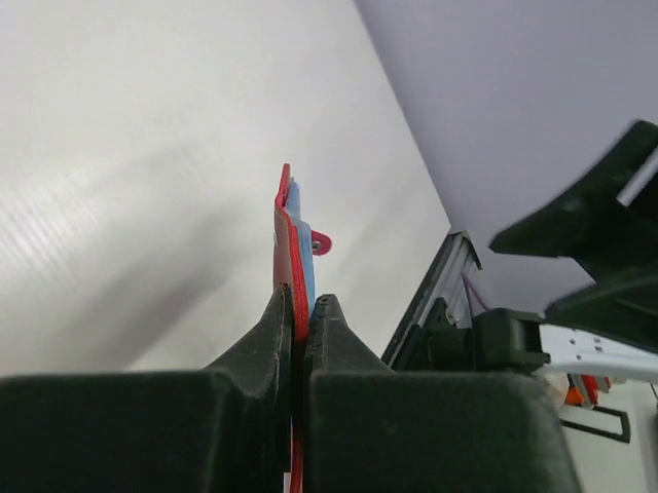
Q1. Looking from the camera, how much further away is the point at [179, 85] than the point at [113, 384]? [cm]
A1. 30.4

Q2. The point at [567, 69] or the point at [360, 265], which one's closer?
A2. point at [360, 265]

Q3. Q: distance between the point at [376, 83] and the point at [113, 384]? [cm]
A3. 67.6

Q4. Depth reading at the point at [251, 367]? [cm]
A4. 7.8

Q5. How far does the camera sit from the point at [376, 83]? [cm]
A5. 64.1

